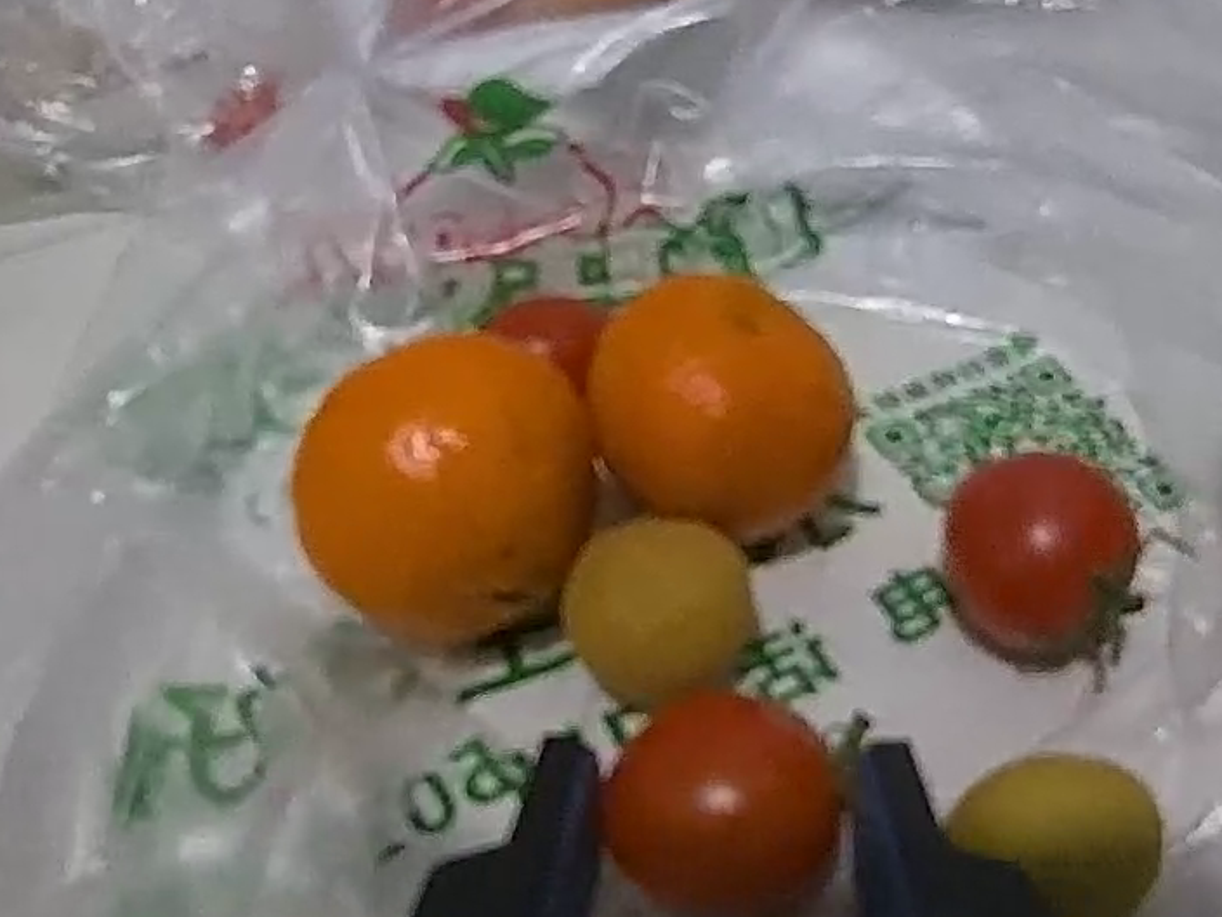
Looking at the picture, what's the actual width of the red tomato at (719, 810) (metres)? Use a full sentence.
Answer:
The red tomato at (719, 810) is approximately 0.026 metres in width.
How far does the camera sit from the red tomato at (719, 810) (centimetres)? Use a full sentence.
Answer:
The depth of the red tomato at (719, 810) is 11.0 centimetres.
